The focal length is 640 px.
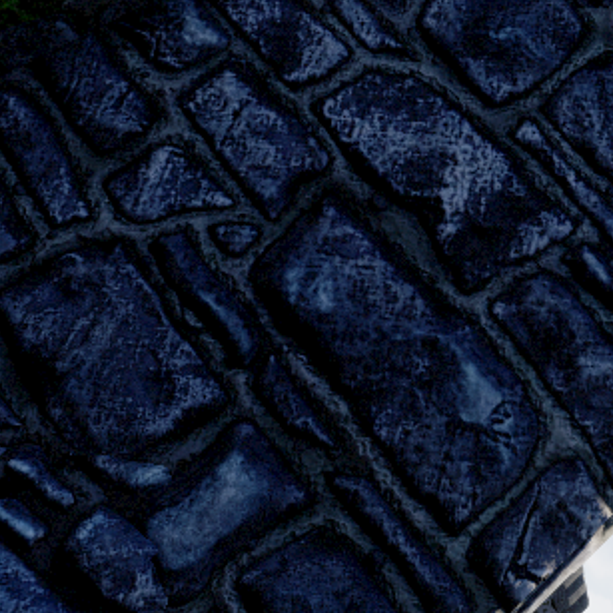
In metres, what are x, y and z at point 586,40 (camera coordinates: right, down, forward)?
(1.29, -1.23, 2.75)

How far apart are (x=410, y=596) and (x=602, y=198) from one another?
170 cm

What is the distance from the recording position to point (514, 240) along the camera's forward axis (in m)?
2.46

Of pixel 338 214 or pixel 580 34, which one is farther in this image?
pixel 580 34

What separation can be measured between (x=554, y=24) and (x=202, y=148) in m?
1.69

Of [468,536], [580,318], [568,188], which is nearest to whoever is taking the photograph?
[468,536]

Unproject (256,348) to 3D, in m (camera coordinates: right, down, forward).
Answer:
(-0.16, 0.15, 2.41)

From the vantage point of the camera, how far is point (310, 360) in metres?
2.38

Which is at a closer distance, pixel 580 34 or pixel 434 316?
pixel 434 316

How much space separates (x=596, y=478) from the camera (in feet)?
7.19

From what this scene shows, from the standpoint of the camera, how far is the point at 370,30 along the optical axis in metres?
2.85

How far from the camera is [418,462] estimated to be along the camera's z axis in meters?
2.22

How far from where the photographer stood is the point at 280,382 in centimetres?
236

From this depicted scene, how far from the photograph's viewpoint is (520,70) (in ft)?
8.93

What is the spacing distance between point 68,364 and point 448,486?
141cm

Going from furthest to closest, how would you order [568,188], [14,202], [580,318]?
[14,202], [568,188], [580,318]

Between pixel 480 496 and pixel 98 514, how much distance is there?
126cm

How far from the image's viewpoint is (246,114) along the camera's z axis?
2.75 meters

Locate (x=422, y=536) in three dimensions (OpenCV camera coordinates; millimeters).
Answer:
(401, 778, 2140)

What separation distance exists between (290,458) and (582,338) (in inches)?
46.0

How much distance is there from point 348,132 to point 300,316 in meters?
0.83

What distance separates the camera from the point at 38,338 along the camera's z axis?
2499mm

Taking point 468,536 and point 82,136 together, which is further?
point 82,136
